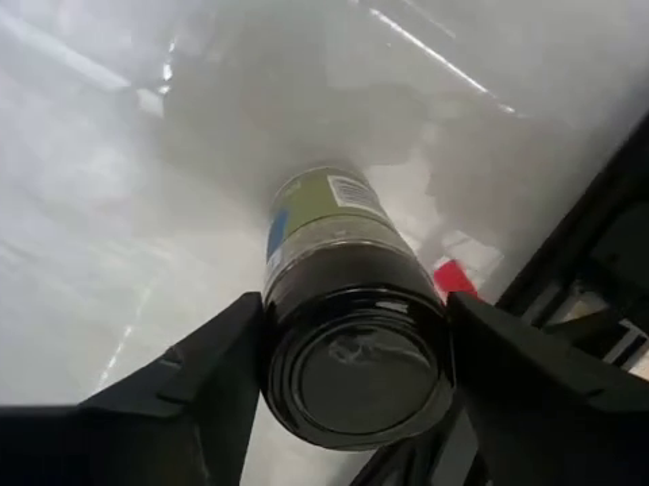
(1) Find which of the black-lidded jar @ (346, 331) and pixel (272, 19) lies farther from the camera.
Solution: pixel (272, 19)
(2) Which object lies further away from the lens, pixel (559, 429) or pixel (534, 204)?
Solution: pixel (534, 204)
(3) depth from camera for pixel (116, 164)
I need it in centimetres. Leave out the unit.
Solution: 17.5
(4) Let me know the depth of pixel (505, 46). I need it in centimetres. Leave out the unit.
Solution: 17.1
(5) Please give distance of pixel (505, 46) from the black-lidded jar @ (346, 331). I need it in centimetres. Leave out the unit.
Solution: 14.3
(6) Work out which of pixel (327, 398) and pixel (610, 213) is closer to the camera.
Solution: pixel (327, 398)
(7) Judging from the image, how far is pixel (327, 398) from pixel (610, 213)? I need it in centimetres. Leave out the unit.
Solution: 16.4
